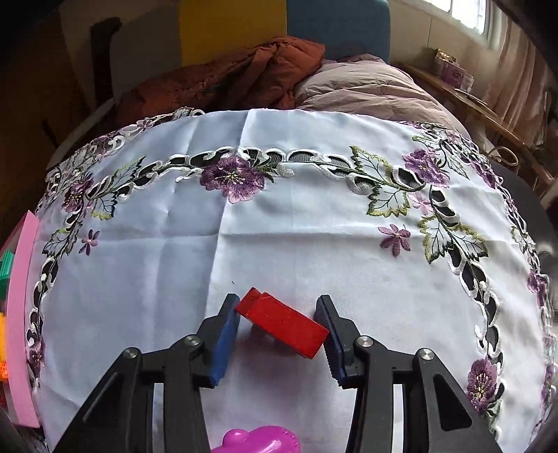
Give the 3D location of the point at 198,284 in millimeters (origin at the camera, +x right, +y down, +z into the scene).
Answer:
(-51, 26, 130)

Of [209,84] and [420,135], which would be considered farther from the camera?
[209,84]

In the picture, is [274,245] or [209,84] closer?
[274,245]

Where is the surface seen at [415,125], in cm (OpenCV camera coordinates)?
(22.7, -19.6, 26.0)

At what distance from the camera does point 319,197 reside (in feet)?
0.543

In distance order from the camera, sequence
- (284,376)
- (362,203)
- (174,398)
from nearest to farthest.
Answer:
(174,398), (284,376), (362,203)

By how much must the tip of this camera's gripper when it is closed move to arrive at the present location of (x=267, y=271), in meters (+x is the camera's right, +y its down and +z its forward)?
(-0.008, -0.019, 0.006)

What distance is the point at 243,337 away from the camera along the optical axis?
4.47 inches

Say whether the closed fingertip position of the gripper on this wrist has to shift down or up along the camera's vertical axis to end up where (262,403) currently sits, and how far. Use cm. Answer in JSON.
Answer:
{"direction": "down", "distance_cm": 5.1}

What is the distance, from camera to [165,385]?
0.050 m

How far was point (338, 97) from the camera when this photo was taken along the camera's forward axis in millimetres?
325

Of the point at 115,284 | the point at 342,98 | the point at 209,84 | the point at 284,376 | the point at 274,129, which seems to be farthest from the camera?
the point at 209,84

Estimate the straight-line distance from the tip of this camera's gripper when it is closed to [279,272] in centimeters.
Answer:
1.9

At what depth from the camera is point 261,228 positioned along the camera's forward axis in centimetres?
15.1

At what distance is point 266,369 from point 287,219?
0.333 ft

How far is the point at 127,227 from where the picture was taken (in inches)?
5.96

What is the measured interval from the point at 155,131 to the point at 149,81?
19.64 inches

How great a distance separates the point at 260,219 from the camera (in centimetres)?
15.5

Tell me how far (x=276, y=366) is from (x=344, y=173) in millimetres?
164

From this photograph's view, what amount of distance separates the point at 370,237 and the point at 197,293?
0.412 feet

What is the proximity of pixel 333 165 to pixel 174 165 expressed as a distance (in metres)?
0.156

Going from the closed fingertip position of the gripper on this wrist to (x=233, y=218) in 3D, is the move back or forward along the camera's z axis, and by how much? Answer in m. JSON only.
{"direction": "forward", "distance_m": 0.026}

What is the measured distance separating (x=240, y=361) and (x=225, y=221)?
3.83 inches

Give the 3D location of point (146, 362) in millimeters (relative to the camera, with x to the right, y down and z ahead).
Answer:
(-50, 46, 62)

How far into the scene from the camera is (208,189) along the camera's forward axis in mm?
171

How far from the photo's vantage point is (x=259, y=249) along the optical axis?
143 millimetres

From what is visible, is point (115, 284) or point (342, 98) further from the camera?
point (342, 98)
